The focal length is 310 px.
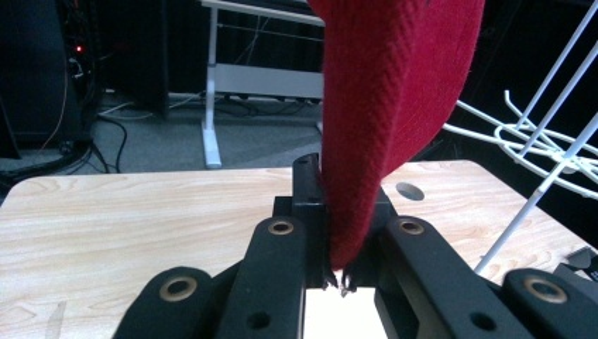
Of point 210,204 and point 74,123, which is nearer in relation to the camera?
point 210,204

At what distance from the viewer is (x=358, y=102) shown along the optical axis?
64 millimetres

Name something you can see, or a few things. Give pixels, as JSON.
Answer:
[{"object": "red cloth", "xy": [395, 106]}]

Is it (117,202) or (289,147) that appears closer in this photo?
(117,202)

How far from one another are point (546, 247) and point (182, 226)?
53.4 centimetres

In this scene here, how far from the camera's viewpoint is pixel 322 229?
8.2 centimetres

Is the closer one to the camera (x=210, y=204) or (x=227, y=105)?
(x=210, y=204)

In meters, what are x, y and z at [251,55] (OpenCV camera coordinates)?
(-0.275, -0.663, 1.778)

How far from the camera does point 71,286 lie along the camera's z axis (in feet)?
0.90

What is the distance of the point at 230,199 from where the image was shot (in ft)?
1.36

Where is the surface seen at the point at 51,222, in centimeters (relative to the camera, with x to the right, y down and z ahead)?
(-26.6, 5.6, 32.6)

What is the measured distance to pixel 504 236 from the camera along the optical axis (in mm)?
264

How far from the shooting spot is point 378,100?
61mm

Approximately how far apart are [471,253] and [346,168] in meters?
0.43

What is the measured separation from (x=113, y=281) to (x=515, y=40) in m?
1.55

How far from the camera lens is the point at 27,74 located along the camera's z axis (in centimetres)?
111.3

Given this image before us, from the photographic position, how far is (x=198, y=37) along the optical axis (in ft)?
5.90

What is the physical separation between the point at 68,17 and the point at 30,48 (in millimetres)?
436
